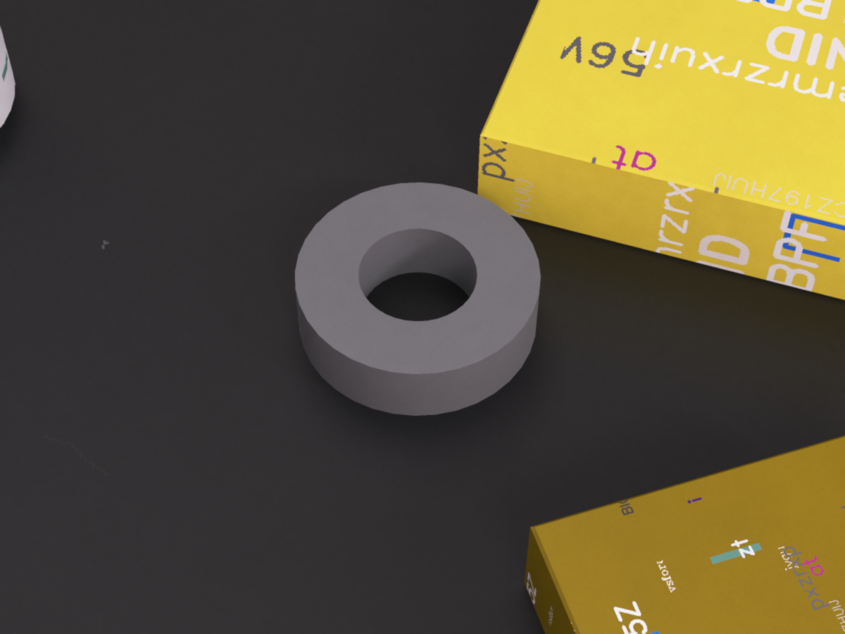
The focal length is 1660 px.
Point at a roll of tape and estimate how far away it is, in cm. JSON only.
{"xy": [417, 351], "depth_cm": 43.2}
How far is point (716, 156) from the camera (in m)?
0.457
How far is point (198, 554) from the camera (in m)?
0.417
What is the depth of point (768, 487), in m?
0.395
